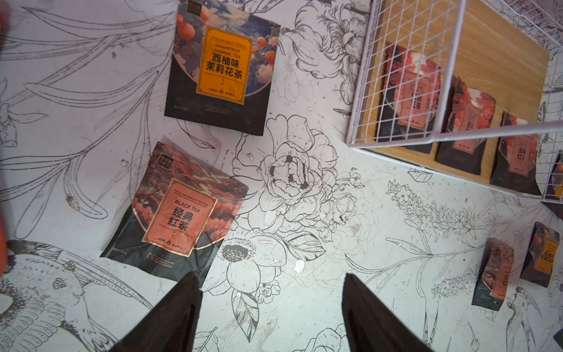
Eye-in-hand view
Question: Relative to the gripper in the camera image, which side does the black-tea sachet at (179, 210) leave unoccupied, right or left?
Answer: right

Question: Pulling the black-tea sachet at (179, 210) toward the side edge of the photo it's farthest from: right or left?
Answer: right

